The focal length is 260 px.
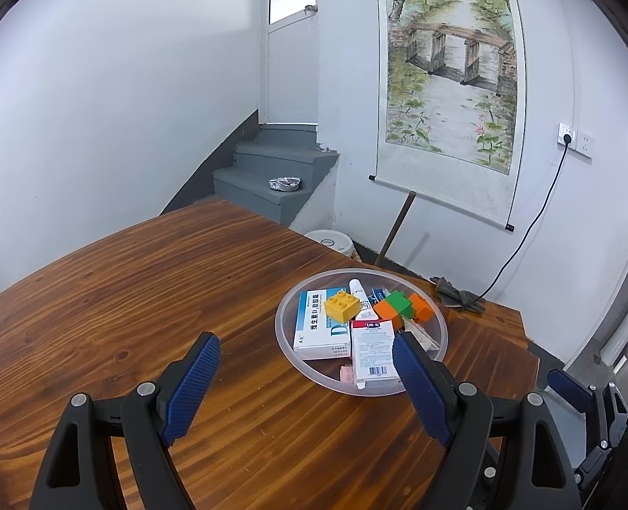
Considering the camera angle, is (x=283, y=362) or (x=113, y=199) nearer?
(x=283, y=362)

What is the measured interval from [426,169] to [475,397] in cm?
126.8

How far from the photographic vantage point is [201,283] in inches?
17.13

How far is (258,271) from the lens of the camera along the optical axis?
473 millimetres

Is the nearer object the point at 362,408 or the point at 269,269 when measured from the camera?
the point at 362,408

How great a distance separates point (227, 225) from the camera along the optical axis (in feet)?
2.148

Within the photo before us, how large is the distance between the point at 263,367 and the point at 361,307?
0.144 metres

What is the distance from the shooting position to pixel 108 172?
4.374 feet

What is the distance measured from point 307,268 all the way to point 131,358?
34.0cm

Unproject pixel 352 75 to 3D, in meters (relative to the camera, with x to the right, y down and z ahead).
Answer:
(0.224, -1.013, 1.205)

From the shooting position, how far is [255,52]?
1674 millimetres

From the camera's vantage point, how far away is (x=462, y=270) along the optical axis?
45.79 inches

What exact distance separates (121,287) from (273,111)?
1961mm

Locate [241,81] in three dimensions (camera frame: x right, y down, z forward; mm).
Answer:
(-582, -1439, 1747)

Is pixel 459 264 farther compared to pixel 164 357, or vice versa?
pixel 459 264

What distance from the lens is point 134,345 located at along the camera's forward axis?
0.300 m

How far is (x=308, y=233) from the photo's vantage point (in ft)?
5.325

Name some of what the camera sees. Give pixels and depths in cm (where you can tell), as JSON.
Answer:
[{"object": "green brick", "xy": [399, 302], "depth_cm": 30.6}, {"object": "yellow brick", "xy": [341, 305], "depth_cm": 29.7}, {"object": "hanging scroll", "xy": [449, 88], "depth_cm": 87.5}, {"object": "wooden table", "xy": [138, 287], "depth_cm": 41.5}, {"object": "clear plastic bowl", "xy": [284, 343]}]
